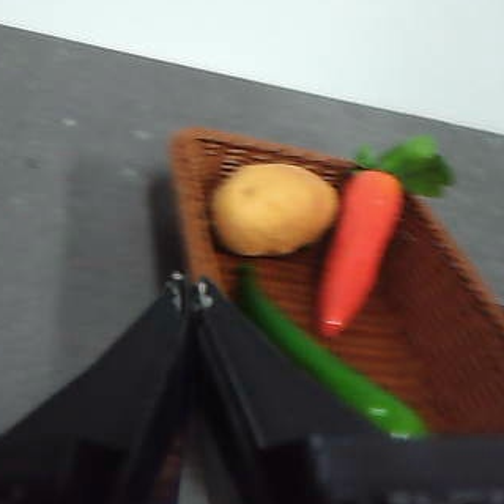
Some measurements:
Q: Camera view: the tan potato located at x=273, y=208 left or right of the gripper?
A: right
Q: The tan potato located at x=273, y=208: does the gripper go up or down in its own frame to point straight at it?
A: down
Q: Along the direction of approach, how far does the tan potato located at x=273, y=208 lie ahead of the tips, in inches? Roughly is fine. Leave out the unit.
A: 12
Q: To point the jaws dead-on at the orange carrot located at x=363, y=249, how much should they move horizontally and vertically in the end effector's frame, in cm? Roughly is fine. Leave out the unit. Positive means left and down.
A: -11, 15
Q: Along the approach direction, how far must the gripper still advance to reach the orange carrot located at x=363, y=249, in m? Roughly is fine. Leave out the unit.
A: 0.30
